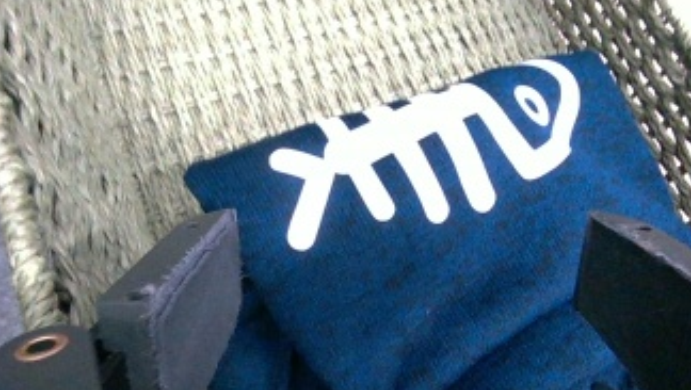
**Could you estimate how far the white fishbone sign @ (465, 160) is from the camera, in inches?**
7.1

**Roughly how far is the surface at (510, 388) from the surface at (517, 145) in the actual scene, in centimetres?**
9.3

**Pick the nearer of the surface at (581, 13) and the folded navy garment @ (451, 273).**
folded navy garment @ (451, 273)

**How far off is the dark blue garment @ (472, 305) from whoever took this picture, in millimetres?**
161

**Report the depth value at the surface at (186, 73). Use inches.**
9.4

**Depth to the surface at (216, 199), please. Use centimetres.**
17.1

